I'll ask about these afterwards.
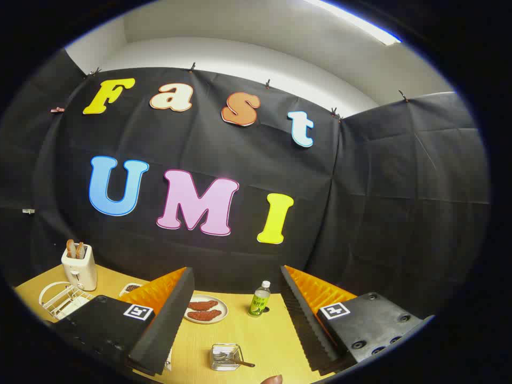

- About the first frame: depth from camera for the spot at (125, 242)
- About 625mm
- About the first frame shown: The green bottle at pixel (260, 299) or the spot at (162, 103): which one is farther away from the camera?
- The spot at (162, 103)
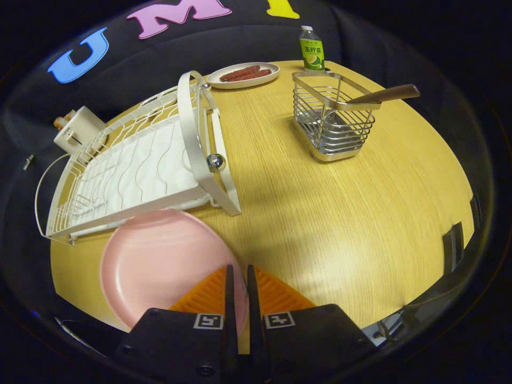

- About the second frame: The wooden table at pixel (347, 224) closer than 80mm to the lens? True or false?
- False
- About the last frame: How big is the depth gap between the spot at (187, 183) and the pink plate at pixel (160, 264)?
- About 58mm
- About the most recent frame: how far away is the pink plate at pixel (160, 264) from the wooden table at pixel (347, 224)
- About 216mm
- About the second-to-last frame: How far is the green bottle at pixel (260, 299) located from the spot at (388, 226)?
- About 718mm
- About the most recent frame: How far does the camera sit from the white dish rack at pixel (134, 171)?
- About 252mm
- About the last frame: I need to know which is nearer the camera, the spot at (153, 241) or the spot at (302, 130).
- The spot at (153, 241)
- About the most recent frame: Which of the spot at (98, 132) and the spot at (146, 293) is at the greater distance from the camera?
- The spot at (98, 132)
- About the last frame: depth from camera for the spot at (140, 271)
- About 160mm
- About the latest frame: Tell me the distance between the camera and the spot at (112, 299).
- About 120mm
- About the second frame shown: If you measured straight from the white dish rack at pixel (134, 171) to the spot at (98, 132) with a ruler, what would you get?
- About 303mm
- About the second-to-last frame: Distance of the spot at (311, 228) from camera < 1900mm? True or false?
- True
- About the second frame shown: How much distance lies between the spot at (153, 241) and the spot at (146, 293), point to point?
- About 78mm
